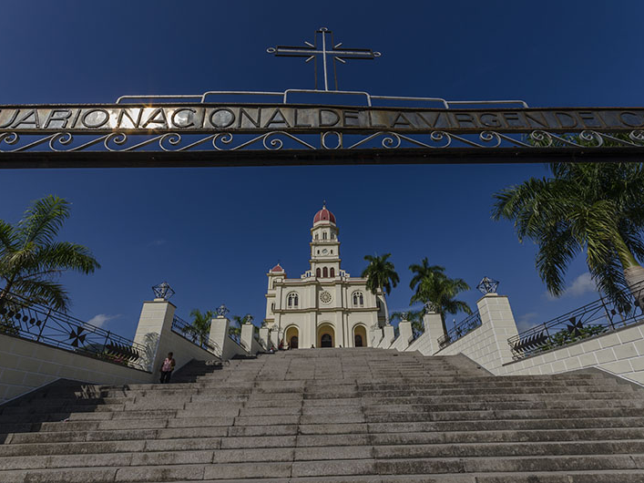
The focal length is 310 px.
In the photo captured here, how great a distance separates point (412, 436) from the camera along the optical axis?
436 cm

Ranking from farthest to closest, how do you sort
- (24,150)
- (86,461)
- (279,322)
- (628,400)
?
(279,322), (628,400), (86,461), (24,150)

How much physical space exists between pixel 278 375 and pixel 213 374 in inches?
89.5

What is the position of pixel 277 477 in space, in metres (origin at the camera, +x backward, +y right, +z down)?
(-3.61, -0.51, 2.74)

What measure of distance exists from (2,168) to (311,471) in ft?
14.0

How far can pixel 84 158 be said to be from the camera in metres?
2.60

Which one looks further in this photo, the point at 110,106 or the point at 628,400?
the point at 628,400

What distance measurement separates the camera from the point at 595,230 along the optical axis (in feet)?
27.1

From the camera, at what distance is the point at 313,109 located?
2.96m

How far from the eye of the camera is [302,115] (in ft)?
9.64

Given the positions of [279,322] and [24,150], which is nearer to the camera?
[24,150]

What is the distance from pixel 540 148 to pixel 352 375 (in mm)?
8679

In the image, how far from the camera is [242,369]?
10848mm

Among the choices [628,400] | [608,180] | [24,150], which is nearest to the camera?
[24,150]

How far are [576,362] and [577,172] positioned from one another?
5.85 m

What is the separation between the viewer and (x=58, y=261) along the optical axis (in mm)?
9000

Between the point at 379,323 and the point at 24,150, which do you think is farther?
the point at 379,323

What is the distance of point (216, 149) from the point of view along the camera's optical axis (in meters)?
2.65

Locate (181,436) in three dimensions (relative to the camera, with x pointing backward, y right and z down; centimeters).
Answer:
(-473, -211, 295)

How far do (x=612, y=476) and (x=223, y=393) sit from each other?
20.5 feet

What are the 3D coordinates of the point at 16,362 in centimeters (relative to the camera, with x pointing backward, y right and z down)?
(-633, -607, 241)

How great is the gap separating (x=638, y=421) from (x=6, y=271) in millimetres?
13592

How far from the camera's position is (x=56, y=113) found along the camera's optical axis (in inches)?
113
